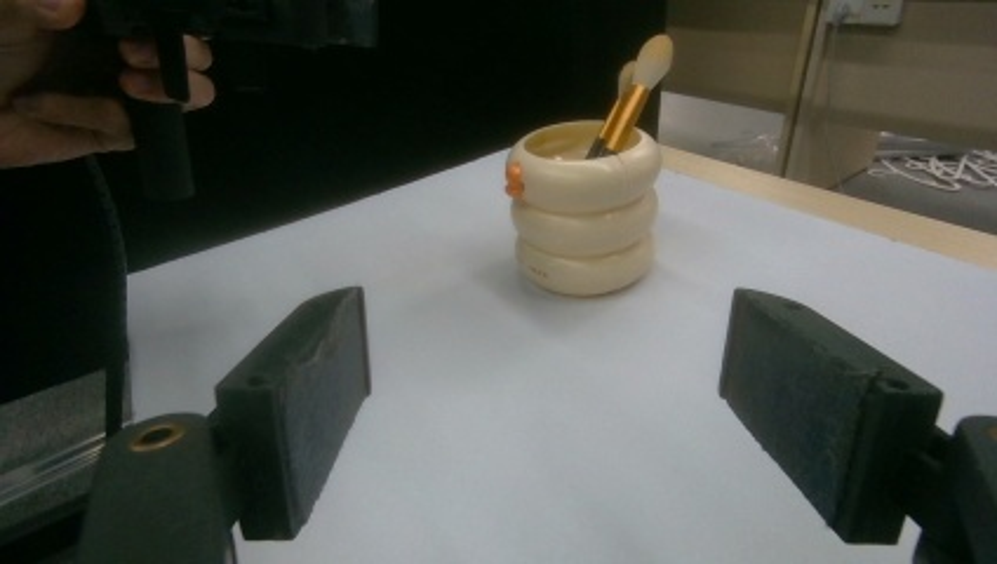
Input: will need to grip the cup, how wide is it
In centimeters, please. Digits only.
Output: 9.7
Input: Estimate the distance from the camera to the makeup brush @ 652,64. In centimeters, please. Digits only.
Output: 33.5
Input: How far into the scene is the cup, counting from the camera? In centimeters, please. Digits only.
Output: 31.4
